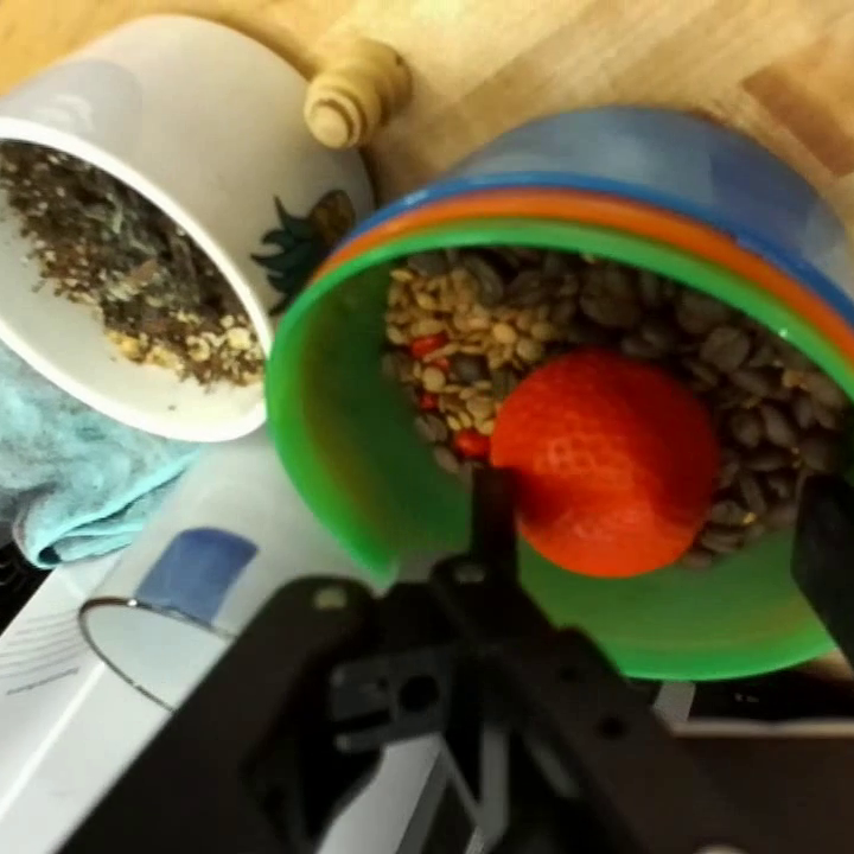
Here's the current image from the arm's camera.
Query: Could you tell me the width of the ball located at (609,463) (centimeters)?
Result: 4.4 centimeters, roughly.
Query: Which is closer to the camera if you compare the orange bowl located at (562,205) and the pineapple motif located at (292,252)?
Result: I'd say the orange bowl.
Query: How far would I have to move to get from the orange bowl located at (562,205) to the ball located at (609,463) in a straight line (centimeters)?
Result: They're about 5.4 centimeters apart.
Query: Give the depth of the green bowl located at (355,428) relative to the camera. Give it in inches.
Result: The depth is 7.4 inches.
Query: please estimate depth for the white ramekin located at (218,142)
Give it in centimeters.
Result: That's 16.7 centimeters.
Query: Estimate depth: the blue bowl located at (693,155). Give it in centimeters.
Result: Roughly 13.9 centimeters.
